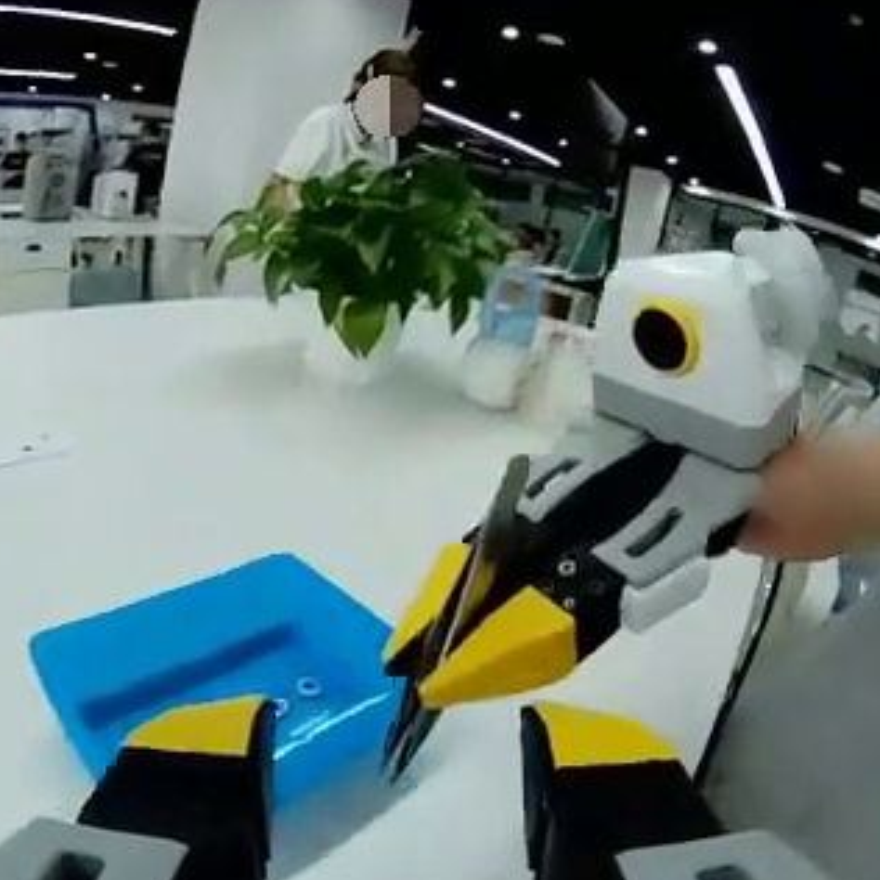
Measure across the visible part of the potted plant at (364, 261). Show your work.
True span ~ 23.3 cm
Endpoints: (322, 175), (399, 333)
Apparent span = sqrt((399 - 322)**2 + (333 - 175)**2) = 176 px
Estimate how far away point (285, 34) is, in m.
2.453
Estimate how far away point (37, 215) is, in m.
2.473
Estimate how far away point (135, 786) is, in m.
0.070
